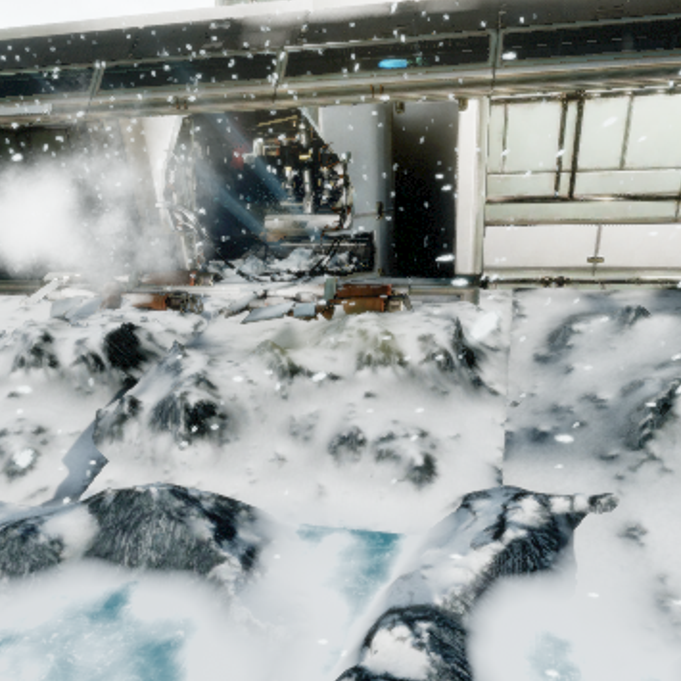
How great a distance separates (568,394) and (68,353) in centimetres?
687

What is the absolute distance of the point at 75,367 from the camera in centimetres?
881

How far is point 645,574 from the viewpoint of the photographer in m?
5.26

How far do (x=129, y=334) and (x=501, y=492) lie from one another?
595 centimetres

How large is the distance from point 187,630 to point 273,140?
54.8 feet

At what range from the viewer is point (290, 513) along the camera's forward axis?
664 centimetres

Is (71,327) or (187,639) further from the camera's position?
(71,327)

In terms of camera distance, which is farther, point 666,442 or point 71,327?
point 71,327

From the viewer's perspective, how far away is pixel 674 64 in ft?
31.8

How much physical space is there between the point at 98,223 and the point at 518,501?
9.83 m

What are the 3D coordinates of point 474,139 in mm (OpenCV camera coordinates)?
(2140, -3083, 10365)

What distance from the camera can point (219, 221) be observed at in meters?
18.8

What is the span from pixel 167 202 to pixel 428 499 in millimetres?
7634

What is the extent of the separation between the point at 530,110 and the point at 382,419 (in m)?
5.52

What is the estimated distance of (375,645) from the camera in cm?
451

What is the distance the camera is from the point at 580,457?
6718 millimetres

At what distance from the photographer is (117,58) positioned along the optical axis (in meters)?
13.5

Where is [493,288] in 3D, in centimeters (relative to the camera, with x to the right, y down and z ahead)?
(267, -82, 1089)

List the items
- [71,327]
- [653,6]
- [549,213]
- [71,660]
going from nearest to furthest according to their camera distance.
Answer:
[71,660] → [71,327] → [549,213] → [653,6]

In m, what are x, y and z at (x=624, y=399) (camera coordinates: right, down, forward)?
(3.33, 0.72, 7.10)

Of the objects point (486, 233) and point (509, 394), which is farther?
point (486, 233)

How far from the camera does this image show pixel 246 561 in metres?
5.74

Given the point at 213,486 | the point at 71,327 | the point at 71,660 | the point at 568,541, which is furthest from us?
the point at 71,327
